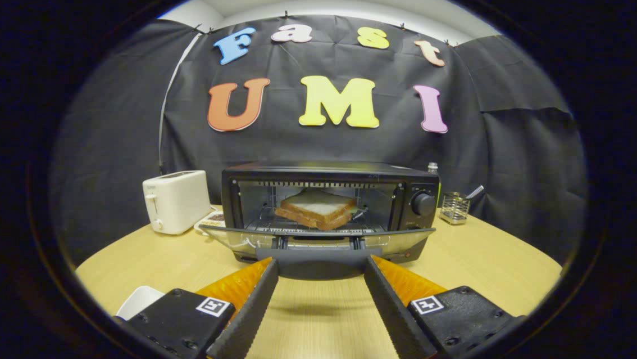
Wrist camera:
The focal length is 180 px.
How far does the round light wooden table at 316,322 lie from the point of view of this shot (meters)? ~0.151 m
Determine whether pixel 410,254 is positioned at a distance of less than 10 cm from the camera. no
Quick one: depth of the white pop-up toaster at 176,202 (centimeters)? ~34.2 cm
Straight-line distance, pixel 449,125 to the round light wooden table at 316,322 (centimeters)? ~100.4 cm
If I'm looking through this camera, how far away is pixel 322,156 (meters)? ~0.716 m
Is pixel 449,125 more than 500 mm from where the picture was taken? yes
